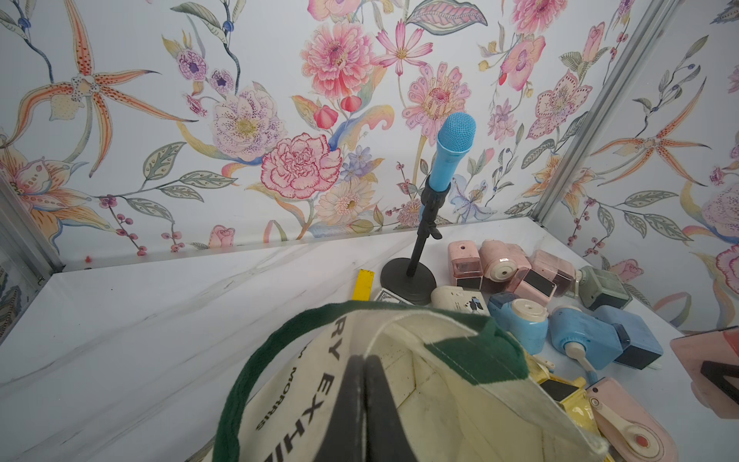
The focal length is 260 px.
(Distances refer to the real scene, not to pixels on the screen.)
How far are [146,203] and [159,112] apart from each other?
0.515ft

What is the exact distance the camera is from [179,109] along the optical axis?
39.6cm

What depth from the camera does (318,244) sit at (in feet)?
1.86

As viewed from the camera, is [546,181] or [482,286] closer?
[482,286]

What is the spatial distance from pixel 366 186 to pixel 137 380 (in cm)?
46.7

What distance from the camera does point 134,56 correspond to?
13.73 inches

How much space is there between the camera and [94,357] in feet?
1.11

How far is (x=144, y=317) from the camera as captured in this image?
388 millimetres

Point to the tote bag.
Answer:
(296,384)

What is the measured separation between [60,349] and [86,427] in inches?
4.87

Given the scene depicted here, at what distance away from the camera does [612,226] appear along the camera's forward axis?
0.68m

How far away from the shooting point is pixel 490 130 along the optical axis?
610 mm

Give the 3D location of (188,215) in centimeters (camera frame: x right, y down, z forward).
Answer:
(-33.6, -1.8, 48.8)

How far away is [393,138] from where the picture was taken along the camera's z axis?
53.8 centimetres

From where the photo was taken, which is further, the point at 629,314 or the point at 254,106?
the point at 629,314

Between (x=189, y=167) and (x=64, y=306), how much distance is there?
0.26 metres

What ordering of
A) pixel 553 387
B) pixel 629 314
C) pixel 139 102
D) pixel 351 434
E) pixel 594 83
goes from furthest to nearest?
pixel 594 83 > pixel 629 314 > pixel 139 102 > pixel 553 387 > pixel 351 434

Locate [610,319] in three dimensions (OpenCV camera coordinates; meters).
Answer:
(0.425, 0.153, 0.450)
